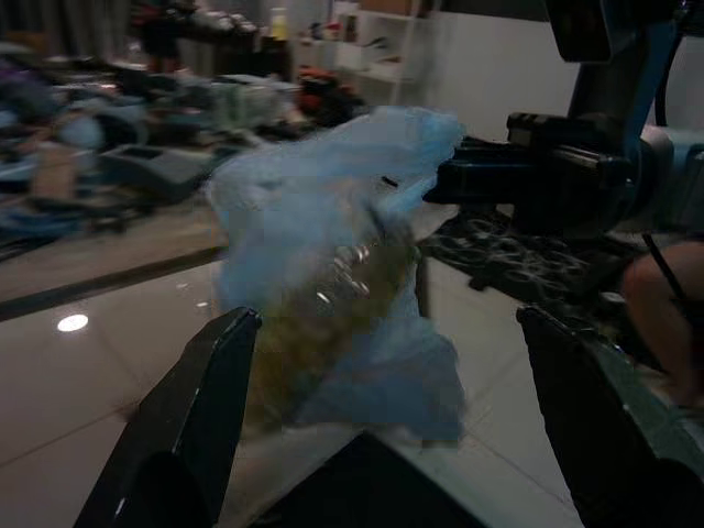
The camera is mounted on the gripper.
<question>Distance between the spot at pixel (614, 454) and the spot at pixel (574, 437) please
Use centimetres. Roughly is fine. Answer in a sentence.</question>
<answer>It comes to 1 centimetre.</answer>
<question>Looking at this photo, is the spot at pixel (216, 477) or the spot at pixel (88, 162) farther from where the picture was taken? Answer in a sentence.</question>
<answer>It's the spot at pixel (88, 162).</answer>
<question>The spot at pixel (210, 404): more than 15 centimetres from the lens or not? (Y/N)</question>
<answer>N</answer>
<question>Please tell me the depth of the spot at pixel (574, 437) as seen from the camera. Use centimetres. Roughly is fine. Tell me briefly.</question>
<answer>Approximately 8 centimetres.</answer>
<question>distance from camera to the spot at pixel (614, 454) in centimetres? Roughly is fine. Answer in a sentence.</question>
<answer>The spot at pixel (614, 454) sits about 7 centimetres away.</answer>
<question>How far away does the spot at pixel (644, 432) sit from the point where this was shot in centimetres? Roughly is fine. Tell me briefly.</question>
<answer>Roughly 7 centimetres.</answer>
